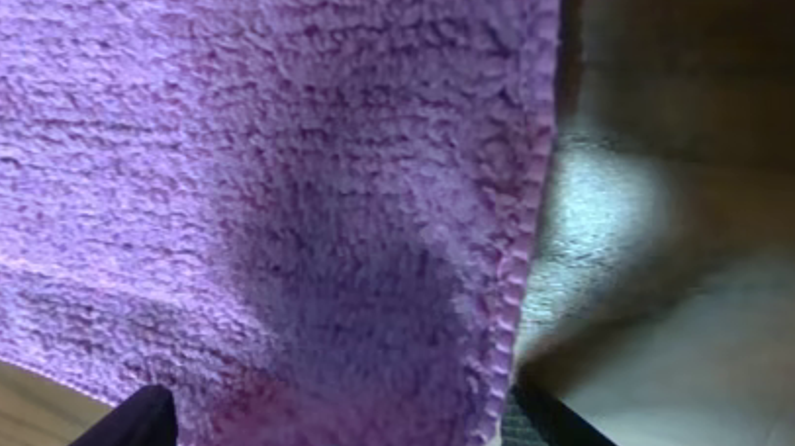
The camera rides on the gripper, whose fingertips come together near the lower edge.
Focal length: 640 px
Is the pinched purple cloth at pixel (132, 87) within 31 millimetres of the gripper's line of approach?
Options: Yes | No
No
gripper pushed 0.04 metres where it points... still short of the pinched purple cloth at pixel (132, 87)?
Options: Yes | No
No
